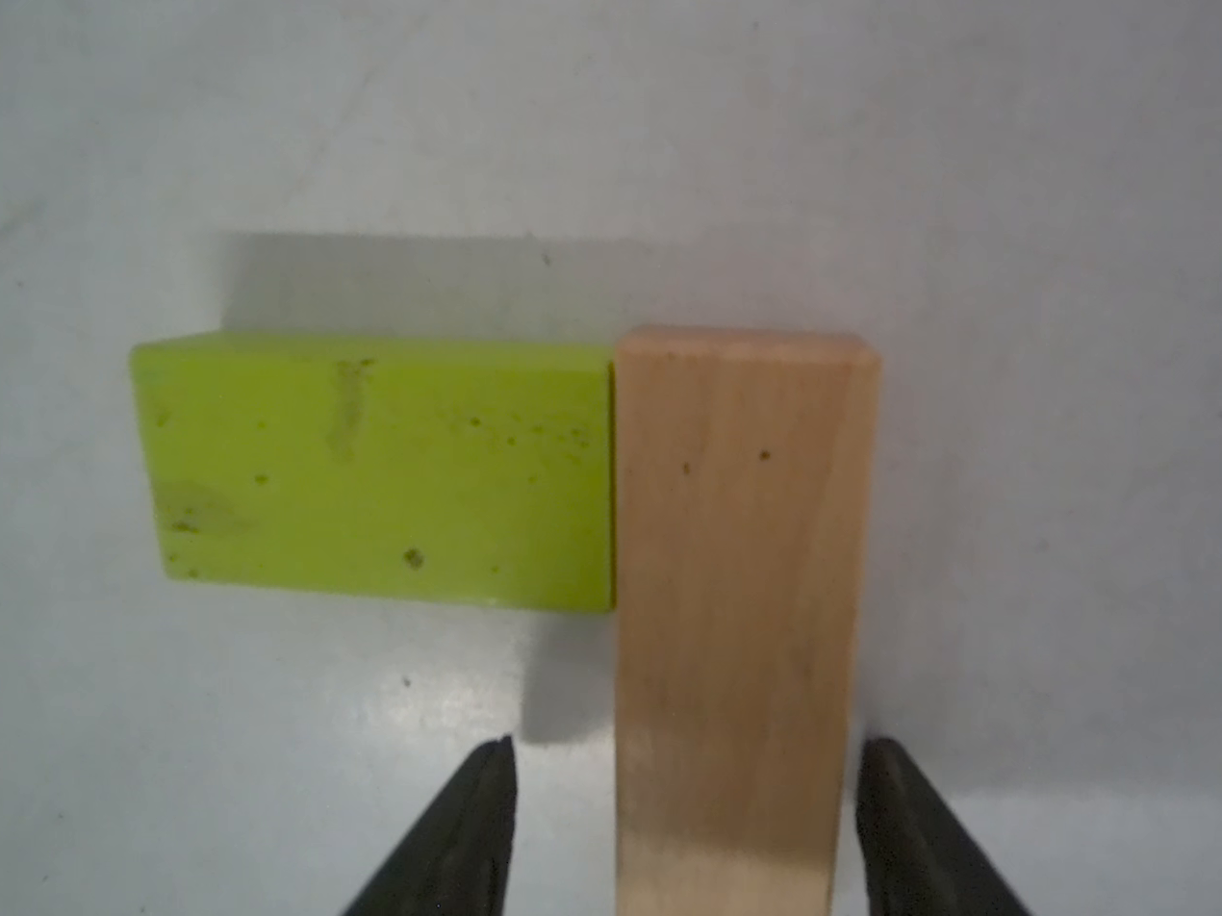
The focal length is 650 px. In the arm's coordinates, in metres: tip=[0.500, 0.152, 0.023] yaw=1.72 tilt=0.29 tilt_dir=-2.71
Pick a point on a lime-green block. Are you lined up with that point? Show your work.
Lime-green block: at (376, 470)
Spot straight below the gripper: (690, 776)
Gap right in the picture ≈ -0.037 m
Gap up in the picture ≈ 0.046 m
Picture right, in the arm's axes = (cos(yaw), sin(yaw)) = (cos(1.72), sin(1.72)) = (-0.149, 0.989)
Picture up, in the arm's axes = (-sin(yaw), cos(yaw)) = (-0.989, -0.149)
Move = gap right · picture right + gap up · picture up = -0.037 · (-0.149, 0.989) + 0.046 · (-0.989, -0.149) = (-0.040, -0.043) m
Target = tip + move = (0.500, 0.152) + (-0.040, -0.043) = (0.460, 0.109) m
Length of the move = √((-0.040)² + (-0.043)²) = 0.059 m
Lined up (within 0.02 m)? 0.059 ≥ 0.02, so no
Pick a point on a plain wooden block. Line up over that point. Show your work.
Plain wooden block: at (738, 631)
Spot straight below the gripper: (690, 776)
Gap right in the picture ≈ 0.007 m
Gap up in the picture ≈ 0.028 m
Picture right, in the arm's axes = (cos(yaw), sin(yaw)) = (cos(1.72), sin(1.72)) = (-0.149, 0.989)
Picture up, in the arm's axes = (-sin(yaw), cos(yaw)) = (-0.989, -0.149)
Move = gap right · picture right + gap up · picture up = 0.007 · (-0.149, 0.989) + 0.028 · (-0.989, -0.149) = (-0.029, 0.003) m
Target = tip + move = (0.500, 0.152) + (-0.029, 0.003) = (0.471, 0.155) m
Length of the move = √((-0.029)² + 0.003²) = 0.029 m
Already lined up (within 0.02 m)? 0.029 ≥ 0.02, so no
